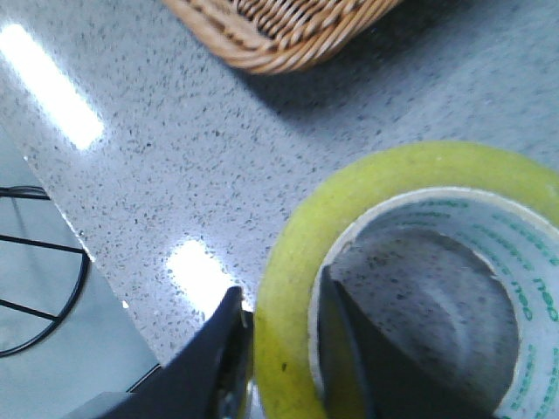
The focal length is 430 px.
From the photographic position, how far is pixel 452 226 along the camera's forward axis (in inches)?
5.85

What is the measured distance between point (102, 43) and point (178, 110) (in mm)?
77

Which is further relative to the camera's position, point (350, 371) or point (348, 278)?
point (348, 278)

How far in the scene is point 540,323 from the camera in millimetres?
141

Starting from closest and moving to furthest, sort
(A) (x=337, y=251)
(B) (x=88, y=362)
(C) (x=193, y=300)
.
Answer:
(A) (x=337, y=251) < (C) (x=193, y=300) < (B) (x=88, y=362)

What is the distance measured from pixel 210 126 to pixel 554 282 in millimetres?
184

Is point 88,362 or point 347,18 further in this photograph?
point 88,362

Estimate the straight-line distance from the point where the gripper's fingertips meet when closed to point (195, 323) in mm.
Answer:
109

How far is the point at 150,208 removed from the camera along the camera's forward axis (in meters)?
0.238

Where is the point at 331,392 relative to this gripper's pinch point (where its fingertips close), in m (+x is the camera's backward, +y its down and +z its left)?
(0.014, 0.014, -0.010)

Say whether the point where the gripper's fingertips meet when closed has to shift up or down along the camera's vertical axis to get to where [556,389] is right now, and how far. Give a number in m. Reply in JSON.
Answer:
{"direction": "down", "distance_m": 0.024}

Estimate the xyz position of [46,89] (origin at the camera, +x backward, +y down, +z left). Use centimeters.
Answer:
(-27.5, -7.0, 14.6)

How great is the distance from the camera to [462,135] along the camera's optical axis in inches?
8.90

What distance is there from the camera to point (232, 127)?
0.812ft

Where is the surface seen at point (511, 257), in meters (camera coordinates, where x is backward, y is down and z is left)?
(-0.139, 0.019, -0.075)

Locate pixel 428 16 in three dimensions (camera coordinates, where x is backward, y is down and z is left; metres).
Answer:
(-0.254, -0.108, -0.089)

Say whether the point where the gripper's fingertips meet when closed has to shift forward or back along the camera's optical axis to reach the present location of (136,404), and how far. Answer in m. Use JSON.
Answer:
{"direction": "back", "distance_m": 0.050}

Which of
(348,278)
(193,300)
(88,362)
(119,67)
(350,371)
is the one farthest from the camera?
(88,362)

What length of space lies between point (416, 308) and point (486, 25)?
6.73 inches

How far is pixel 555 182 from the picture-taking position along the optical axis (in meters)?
0.116

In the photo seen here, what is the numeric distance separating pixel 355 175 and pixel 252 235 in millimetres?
110

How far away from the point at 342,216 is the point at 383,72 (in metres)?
0.157

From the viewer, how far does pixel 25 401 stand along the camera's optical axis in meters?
1.077

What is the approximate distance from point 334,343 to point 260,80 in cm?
19.3

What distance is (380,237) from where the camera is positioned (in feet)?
0.569

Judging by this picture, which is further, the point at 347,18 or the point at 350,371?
the point at 347,18

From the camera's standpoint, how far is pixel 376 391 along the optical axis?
6.7 centimetres
